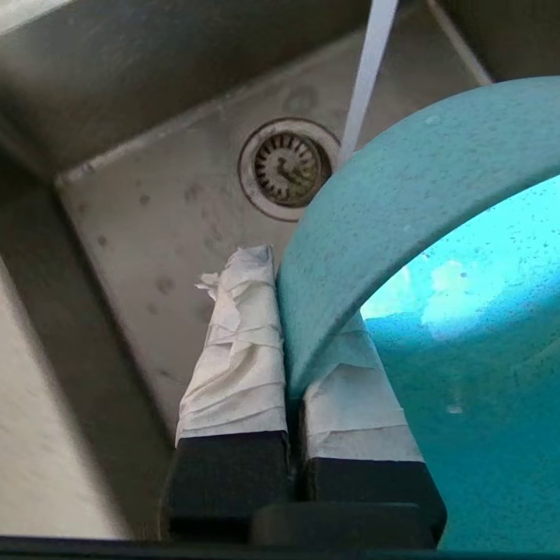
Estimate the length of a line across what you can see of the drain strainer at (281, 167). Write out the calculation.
Physical size ~ 11.5 cm
Opposite edges: (254, 205), (313, 123)
Apparent size = sqrt((313 - 254)**2 + (205 - 123)**2) = 101 px
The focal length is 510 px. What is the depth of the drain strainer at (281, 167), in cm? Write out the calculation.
Depth = focal length * physical size / apparent size = 510 * 11.5 / 101 = 58.1 cm
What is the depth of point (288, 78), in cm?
56.4
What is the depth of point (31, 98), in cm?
42.0
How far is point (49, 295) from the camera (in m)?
0.37
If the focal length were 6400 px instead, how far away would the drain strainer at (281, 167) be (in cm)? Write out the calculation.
Depth = focal length * physical size / apparent size = 6400 * 11.5 / 101 = 728.7 cm
